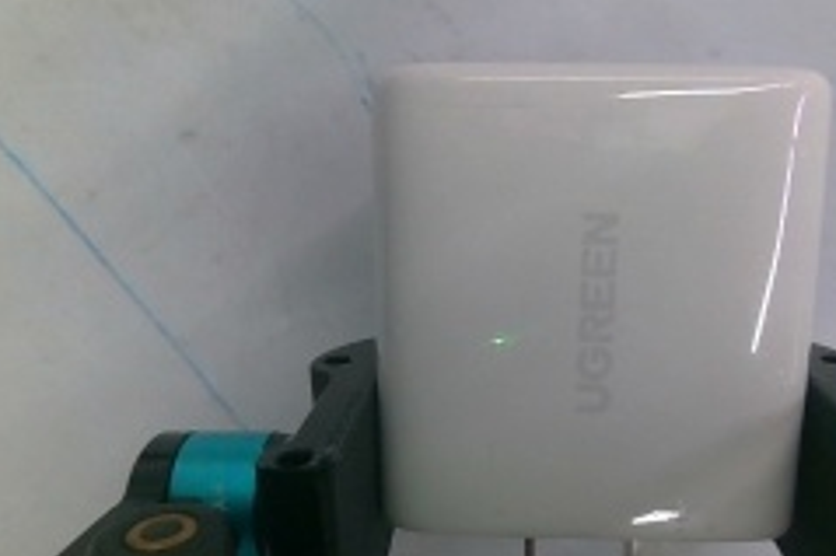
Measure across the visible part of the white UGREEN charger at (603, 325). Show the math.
True size ≈ 5.3 cm
Edges: (603, 68), (603, 536)
Size in the image = 536 - 68 = 468 px
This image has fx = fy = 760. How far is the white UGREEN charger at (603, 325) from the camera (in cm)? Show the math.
Depth = focal length × true size / size in the image = 760 × 5.3 / 468 = 8.6 cm
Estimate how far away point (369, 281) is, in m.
0.123
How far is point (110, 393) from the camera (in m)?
0.130
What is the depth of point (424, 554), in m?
0.136
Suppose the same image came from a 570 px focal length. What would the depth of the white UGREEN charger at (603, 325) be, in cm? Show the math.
Depth = focal length × true size / size in the image = 570 × 5.3 / 468 = 6.5 cm
